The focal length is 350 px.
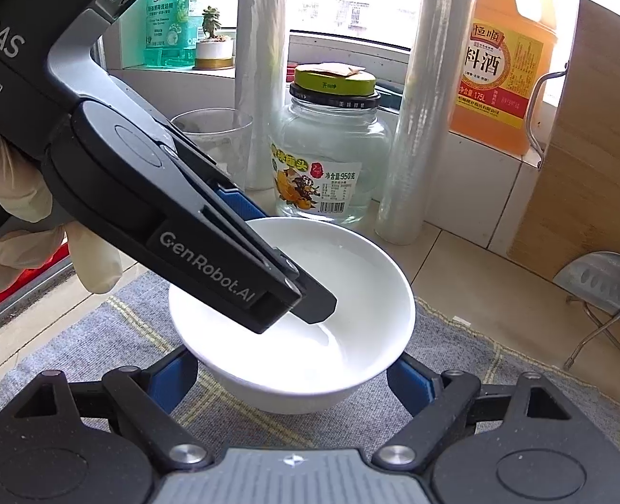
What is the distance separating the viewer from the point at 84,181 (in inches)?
2.50

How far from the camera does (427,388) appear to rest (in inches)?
3.93

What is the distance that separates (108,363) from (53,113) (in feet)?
0.61

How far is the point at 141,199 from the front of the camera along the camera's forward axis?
71 millimetres

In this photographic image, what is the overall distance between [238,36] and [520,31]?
27.3cm

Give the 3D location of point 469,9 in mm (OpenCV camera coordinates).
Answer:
(127, -191, 210)

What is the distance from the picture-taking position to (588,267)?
0.693ft

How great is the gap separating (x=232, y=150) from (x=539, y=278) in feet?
1.10

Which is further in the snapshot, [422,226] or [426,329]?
[422,226]

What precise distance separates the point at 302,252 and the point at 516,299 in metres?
0.23

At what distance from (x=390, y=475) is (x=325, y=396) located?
0.06 metres

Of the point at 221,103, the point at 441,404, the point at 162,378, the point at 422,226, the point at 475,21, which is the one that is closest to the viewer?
the point at 441,404

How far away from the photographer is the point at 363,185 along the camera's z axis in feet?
1.04

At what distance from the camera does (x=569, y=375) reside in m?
0.22

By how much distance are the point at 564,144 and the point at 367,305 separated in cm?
21.0

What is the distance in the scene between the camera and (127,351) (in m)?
0.21

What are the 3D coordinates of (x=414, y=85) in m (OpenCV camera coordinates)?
(0.087, -0.138, 0.261)

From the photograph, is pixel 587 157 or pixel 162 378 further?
pixel 587 157

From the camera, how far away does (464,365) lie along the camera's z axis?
226 millimetres

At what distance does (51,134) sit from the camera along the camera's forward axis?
0.06 metres

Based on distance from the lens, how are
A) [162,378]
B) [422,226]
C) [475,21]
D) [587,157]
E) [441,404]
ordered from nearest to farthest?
[441,404] → [162,378] → [587,157] → [475,21] → [422,226]

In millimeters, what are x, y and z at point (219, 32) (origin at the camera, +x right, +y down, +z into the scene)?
(-135, -346, 465)
